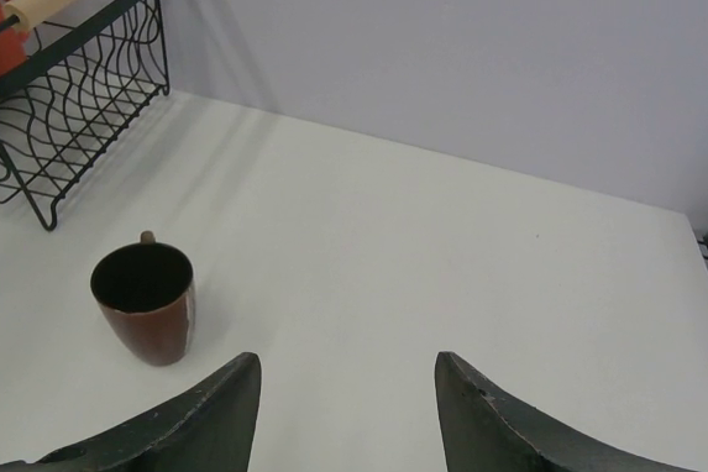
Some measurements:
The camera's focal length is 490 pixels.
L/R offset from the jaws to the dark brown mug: left: 0.161m
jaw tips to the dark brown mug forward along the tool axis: 0.163m
